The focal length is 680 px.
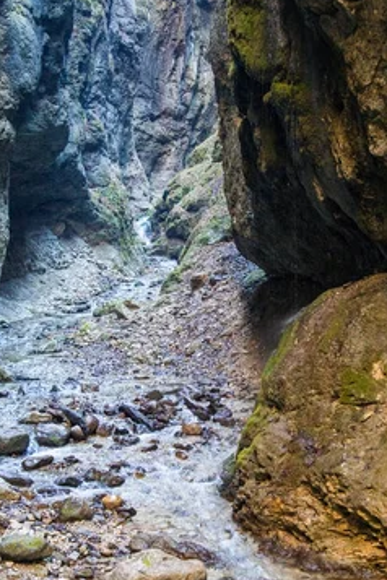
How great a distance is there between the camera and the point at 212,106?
51.0 m

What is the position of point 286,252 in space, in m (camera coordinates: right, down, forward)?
(1.76, -0.70, 12.94)

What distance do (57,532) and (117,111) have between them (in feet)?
118

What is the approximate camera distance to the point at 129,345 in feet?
57.9

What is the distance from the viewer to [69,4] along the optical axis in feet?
82.8

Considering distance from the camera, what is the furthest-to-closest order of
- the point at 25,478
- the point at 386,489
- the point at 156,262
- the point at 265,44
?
1. the point at 156,262
2. the point at 265,44
3. the point at 25,478
4. the point at 386,489

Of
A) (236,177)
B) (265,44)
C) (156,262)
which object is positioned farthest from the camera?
(156,262)

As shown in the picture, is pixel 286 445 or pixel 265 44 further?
pixel 265 44

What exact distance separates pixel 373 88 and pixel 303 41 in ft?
7.12

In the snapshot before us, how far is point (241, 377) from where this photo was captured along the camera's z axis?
13944mm

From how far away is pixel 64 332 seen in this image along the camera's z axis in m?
20.1

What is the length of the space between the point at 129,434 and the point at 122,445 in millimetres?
496

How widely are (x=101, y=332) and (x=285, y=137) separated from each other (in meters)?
10.1

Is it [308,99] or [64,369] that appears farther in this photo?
[64,369]

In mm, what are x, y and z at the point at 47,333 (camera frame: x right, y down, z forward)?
(-4317, 1308, 20110)

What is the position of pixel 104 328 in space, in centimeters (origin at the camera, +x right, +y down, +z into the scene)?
(-258, 114, 1976)

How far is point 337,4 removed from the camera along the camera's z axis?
7.46 metres

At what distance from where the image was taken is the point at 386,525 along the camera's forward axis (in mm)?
6024

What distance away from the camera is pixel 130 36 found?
42550mm

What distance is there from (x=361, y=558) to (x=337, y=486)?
0.68m

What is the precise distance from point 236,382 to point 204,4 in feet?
149

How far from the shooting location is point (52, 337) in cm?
1944
